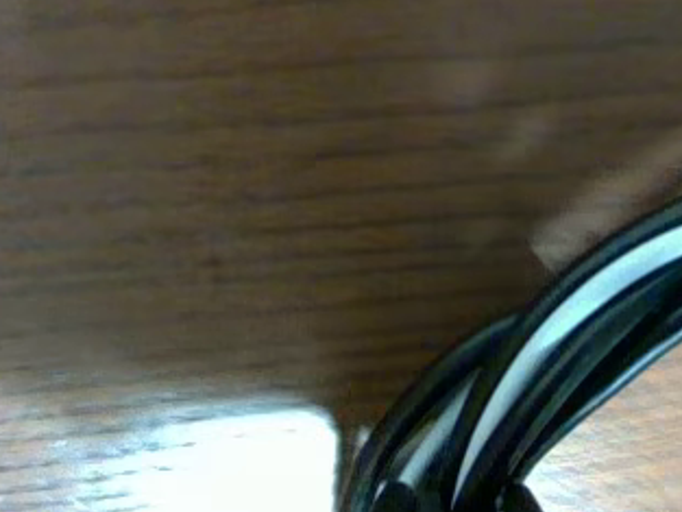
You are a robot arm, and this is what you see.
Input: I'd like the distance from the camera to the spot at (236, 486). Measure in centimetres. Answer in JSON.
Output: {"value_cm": 10.8}
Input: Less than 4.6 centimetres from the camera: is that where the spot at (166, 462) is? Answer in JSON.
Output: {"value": false}
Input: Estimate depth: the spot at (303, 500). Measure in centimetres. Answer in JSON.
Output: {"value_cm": 11.0}
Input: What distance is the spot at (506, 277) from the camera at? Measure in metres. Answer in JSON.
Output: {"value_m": 0.100}
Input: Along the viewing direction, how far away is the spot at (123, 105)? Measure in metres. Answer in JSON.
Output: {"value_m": 0.091}
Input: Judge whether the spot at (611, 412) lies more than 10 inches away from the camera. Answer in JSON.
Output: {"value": false}
